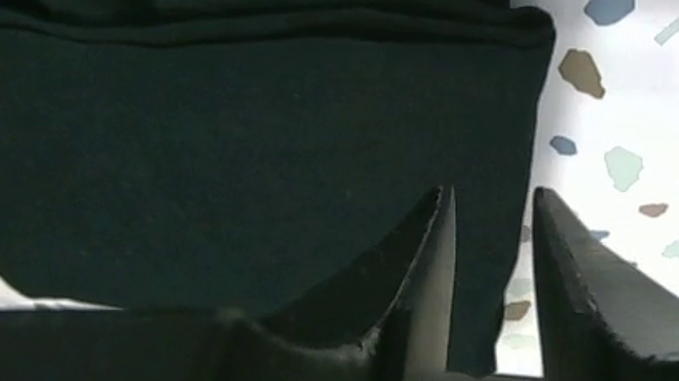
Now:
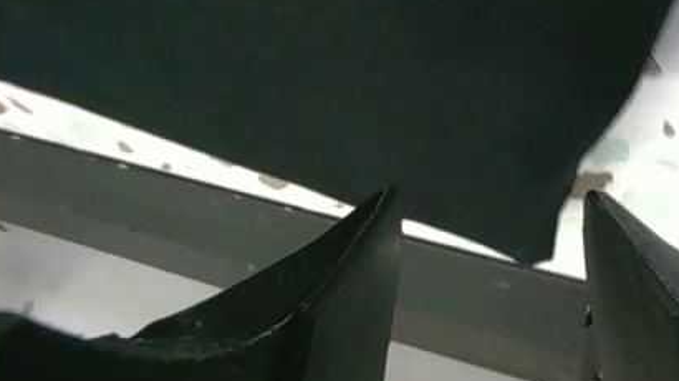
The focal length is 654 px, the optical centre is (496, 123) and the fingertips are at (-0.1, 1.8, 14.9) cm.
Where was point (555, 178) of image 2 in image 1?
[485, 308]
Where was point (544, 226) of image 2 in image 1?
[483, 346]
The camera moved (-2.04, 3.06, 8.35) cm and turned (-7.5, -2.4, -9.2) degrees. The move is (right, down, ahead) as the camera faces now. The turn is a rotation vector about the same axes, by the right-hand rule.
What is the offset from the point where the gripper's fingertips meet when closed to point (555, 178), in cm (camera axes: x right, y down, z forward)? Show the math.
Same point in image 1: (485, 308)
Lens distortion: small
Corrected for the turn = (485, 308) rotated by (7.5, 2.4, 9.2) degrees = (490, 217)
Disparity in x = 490 - 555 = -65 px
Pixels from centre = 490 - 496 = -6 px
Depth = (focal length * move right - pixels from centre * move ahead) / disparity = (654 * (-2.04) - (-6) * 8.35) / (-65) = (-1334.16 - (-50.1)) / (-65) = -1284.06 / (-65) = 19.8 cm
Right of the camera = (x - centre x) * depth / focal length = (555 - 496) * 19.8 / 654 = 1.8 cm
Down from the camera = (y - centre y) * depth / focal length = (178 - 123) * 19.8 / 654 = 1.7 cm
Offset = (right, down, depth) - fingertips = (1.8, 1.7, 19.8) - (-0.1, 1.8, 14.9) = (1.9, -0.1, 4.9) cm
Would closing now pinch that exact spot? no
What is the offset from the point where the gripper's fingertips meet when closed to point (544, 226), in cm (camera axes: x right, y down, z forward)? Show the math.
Same point in image 1: (483, 346)
Lens distortion: small
Corrected for the turn = (483, 346) rotated by (7.5, 2.4, 9.2) degrees = (483, 252)
Disparity in x = 483 - 544 = -61 px
Pixels from centre = 483 - 496 = -13 px
Depth = (focal length * move right - pixels from centre * move ahead) / disparity = (654 * (-2.04) - (-13) * 8.35) / (-61) = (-1334.16 - (-108.55)) / (-61) = -1225.61 / (-61) = 20.1 cm
Right of the camera = (x - centre x) * depth / focal length = (544 - 496) * 20.1 / 654 = 1.5 cm
Down from the camera = (y - centre y) * depth / focal length = (226 - 123) * 20.1 / 654 = 3.2 cm
Offset = (right, down, depth) - fingertips = (1.5, 3.2, 20.1) - (-0.1, 1.8, 14.9) = (1.6, 1.4, 5.2) cm
Would closing now pinch that exact spot? no
